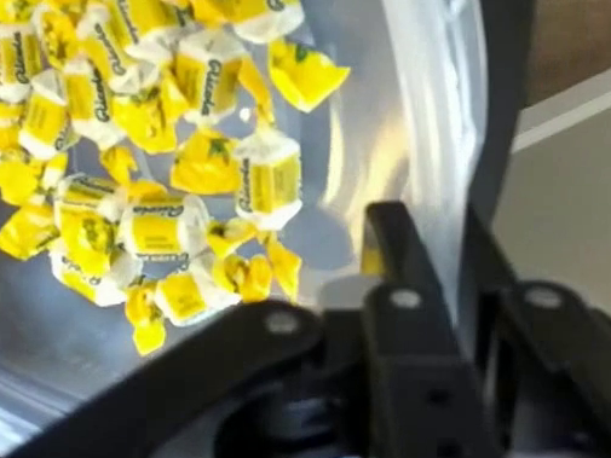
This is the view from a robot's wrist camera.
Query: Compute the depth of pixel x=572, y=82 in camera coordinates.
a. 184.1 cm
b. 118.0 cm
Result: b.
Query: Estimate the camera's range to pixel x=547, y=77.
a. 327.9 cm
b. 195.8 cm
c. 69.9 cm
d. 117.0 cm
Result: d.
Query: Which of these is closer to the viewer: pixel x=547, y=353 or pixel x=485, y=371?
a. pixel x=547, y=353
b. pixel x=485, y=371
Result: a.
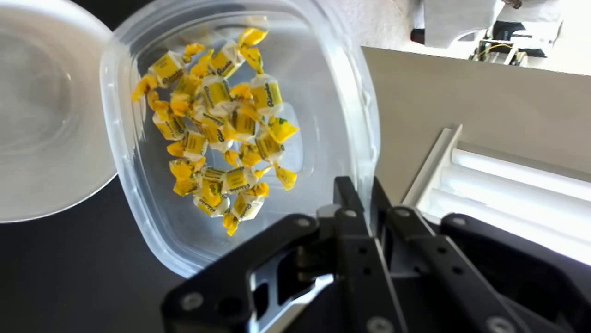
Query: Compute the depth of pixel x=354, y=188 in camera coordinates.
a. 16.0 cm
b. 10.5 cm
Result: a.
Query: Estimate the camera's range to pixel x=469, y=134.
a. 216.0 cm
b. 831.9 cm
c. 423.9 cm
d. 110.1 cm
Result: d.
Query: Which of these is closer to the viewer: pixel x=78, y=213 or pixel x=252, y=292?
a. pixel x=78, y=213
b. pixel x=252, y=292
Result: b.
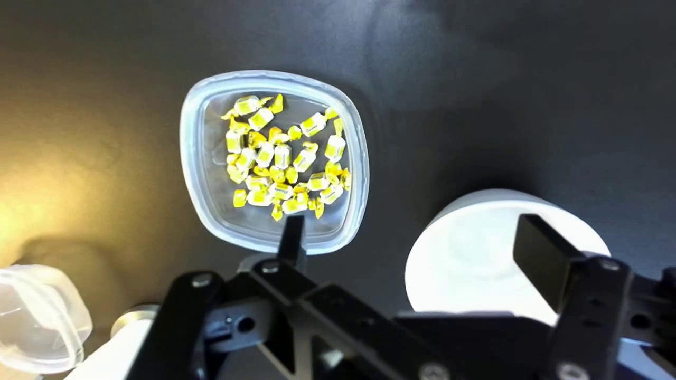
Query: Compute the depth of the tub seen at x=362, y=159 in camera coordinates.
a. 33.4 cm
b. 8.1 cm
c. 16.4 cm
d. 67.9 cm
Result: a.
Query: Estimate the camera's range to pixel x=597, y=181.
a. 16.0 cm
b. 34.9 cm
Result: b.
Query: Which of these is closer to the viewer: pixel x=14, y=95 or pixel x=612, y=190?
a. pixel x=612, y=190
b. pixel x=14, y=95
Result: a.
